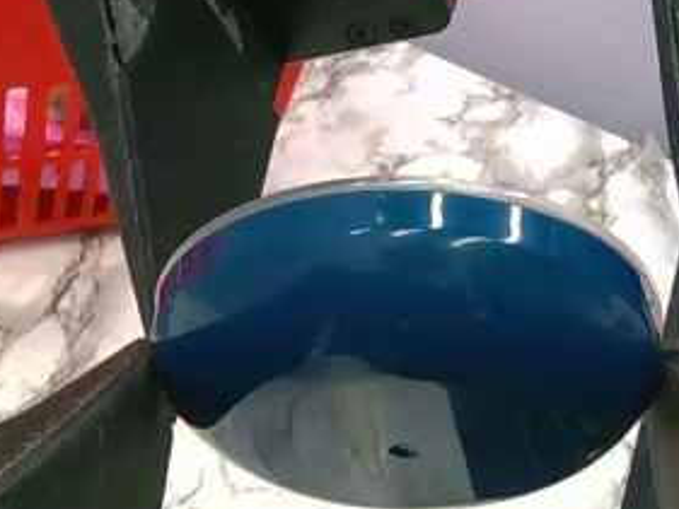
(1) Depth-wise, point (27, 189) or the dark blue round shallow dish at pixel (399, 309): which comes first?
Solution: dark blue round shallow dish at pixel (399, 309)
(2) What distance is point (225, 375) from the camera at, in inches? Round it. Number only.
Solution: 5
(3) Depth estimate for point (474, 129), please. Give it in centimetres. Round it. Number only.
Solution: 71
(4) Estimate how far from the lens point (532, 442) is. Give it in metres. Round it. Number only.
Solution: 0.13
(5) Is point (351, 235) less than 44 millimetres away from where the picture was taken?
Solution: no
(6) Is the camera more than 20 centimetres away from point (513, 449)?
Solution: no
